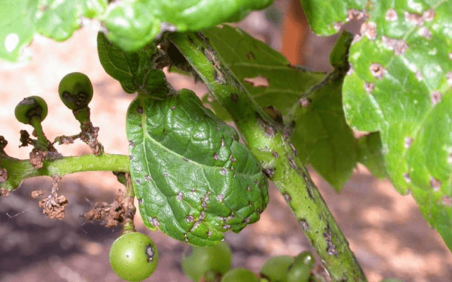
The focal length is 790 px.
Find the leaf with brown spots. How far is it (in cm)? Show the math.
Position in the image: (191, 169)
Endpoints: (138, 97), (236, 230)
Apparent size = sqrt((236 - 138)^2 + (230 - 97)^2) = 165 px
Real size: about 3.0 cm
Depth = focal length * real size / apparent size = 790 * 3.0 / 165 = 14.4 cm
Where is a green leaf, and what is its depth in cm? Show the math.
Position in the image: (287, 95)
Endpoints: (226, 25), (354, 165)
Apparent size = sqrt((354 - 226)^2 + (165 - 25)^2) = 190 px
Real size: about 4.9 cm
Depth = focal length * real size / apparent size = 790 * 4.9 / 190 = 20.4 cm
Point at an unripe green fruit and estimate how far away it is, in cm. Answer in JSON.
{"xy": [75, 90], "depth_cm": 14.7}
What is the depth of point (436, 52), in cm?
13.6
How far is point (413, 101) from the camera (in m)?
0.139
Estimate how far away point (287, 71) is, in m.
0.204
